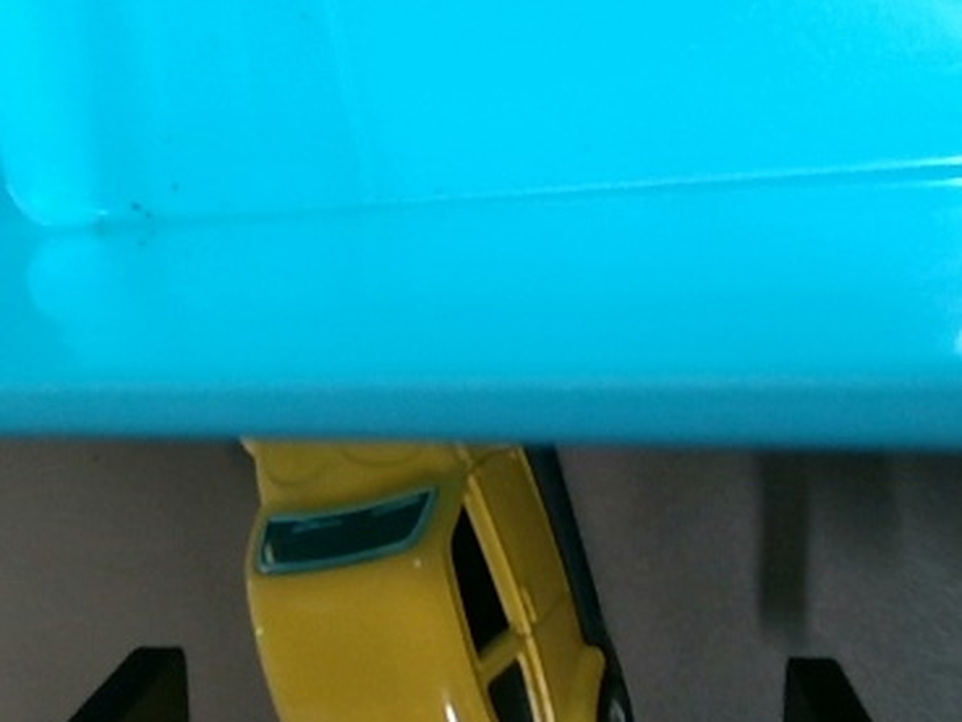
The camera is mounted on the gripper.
Hey, is the teal bin at x=832, y=69 at most 7 cm away from the gripper's fingertips if you measure in a straight line? Return a boolean.

False

Along the horizontal axis of the image, is the yellow beetle car left or right of the teal bin at x=832, y=69?

Left

Hey, if I want the gripper to line up with the yellow beetle car, should it head down or up in the picture?

Up

